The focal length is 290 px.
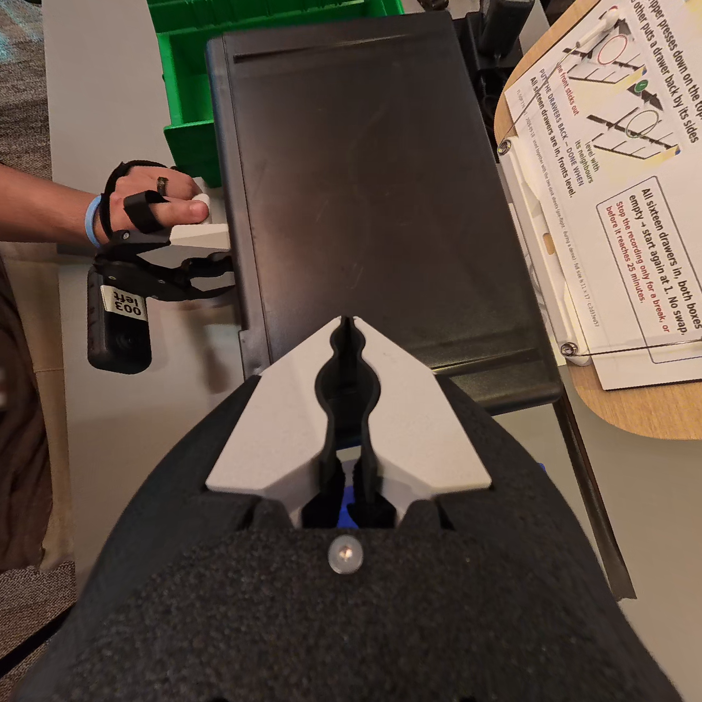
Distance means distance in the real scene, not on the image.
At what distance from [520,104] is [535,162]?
5.8 cm

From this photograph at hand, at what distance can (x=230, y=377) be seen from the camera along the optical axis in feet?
1.189

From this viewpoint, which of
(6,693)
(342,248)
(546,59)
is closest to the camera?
(342,248)

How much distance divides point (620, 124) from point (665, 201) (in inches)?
2.67

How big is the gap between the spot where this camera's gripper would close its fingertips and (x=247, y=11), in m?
0.497

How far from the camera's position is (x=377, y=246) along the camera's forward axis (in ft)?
0.531

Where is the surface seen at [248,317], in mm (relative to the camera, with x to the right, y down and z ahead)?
(-54, -17, 154)

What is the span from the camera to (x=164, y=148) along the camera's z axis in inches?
16.27

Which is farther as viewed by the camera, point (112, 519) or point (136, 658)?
point (112, 519)

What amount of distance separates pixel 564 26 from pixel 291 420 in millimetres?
374

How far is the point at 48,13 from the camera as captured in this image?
446 mm

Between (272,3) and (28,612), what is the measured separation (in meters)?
1.590

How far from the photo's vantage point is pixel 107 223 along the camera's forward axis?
0.849 ft

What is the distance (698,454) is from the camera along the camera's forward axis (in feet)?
1.161

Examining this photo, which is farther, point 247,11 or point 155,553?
point 247,11

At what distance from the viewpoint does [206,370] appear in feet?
1.192

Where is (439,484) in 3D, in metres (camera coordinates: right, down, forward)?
(0.019, 0.029, 0.064)

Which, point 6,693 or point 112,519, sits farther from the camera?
point 6,693

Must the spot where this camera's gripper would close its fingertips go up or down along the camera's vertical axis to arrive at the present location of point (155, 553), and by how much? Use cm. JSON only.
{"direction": "down", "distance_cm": 5.2}

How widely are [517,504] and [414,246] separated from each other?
0.444 feet

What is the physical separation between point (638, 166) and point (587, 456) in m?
0.305

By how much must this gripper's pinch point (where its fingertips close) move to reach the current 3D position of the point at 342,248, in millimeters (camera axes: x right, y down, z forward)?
(-4, -41, 9)

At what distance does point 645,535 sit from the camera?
0.338 meters

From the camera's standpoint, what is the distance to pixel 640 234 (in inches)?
8.30

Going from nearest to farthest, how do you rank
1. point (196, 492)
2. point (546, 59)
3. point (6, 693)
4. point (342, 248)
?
point (196, 492) → point (342, 248) → point (546, 59) → point (6, 693)

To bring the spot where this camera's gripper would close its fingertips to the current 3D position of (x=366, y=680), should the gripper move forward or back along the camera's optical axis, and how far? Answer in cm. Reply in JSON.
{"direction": "back", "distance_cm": 11.5}

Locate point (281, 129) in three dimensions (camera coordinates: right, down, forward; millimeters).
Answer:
(-41, -130, 173)
